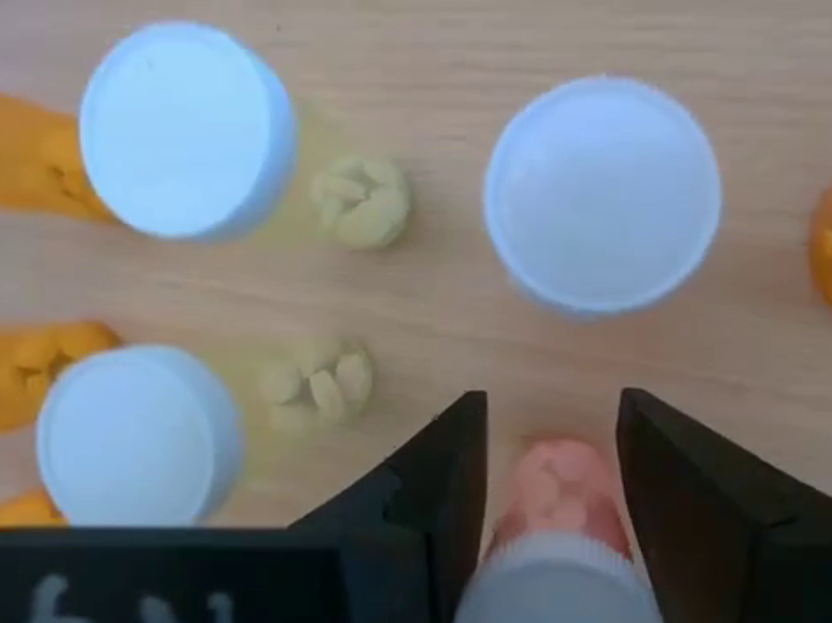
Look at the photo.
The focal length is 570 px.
Could you tell me how far to the left or right the white cap at [188, 112] is from the fingers?
Answer: 5.1 centimetres left
Tell me the distance from the viewpoint to the white cap at [188, 112].
Answer: 7.3 centimetres
